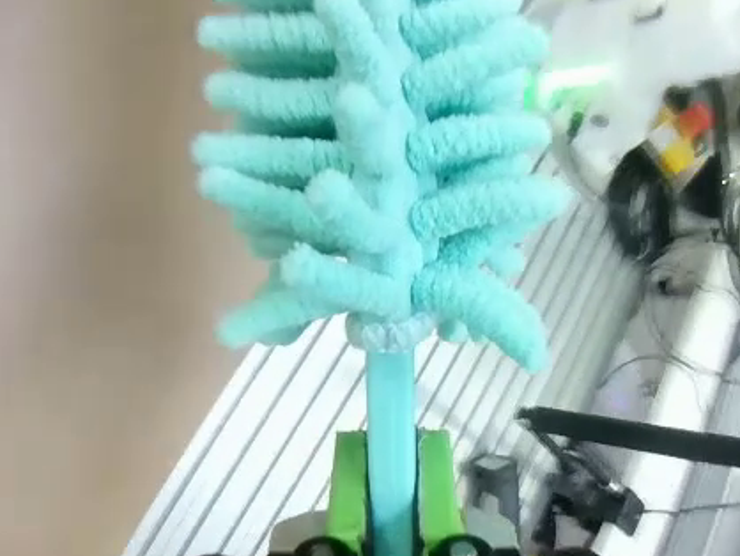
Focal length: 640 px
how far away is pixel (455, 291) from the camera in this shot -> 114 millimeters, roughly.
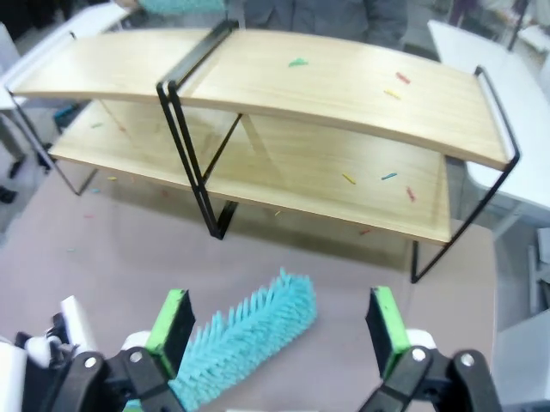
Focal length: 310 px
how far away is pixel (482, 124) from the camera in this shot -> 309 millimeters, roughly.
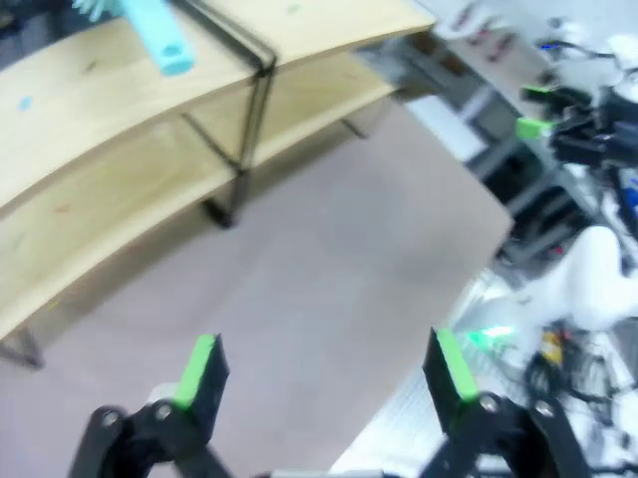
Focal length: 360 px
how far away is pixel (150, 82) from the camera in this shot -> 299 millimeters, roughly.
